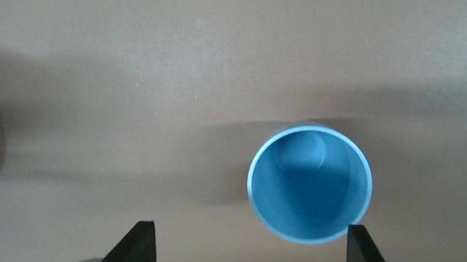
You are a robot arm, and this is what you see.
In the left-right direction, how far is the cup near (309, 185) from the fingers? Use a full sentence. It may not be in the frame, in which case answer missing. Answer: The side-to-side move that centers the gripper on the cup near (309, 185) is 4.4 centimeters to the right.
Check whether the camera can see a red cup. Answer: no
